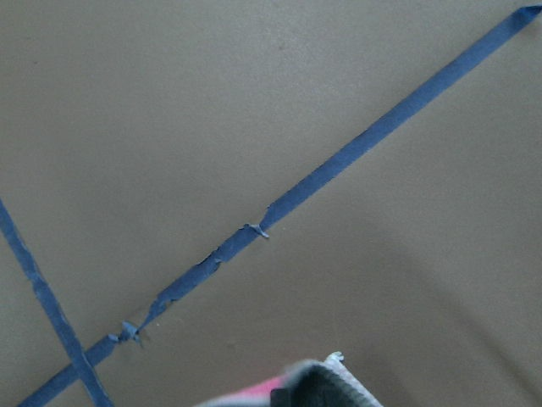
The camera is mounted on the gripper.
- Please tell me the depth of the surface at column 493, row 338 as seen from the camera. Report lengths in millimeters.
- 184 millimeters.
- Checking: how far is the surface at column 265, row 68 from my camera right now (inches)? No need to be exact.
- Around 9 inches.
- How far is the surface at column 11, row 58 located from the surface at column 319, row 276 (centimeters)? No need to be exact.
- I'd say 26 centimeters.
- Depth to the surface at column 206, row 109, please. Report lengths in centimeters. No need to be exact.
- 23 centimeters or so.
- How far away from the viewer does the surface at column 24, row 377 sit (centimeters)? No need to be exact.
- Around 23 centimeters.
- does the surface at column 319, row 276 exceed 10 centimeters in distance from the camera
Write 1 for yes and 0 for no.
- 1
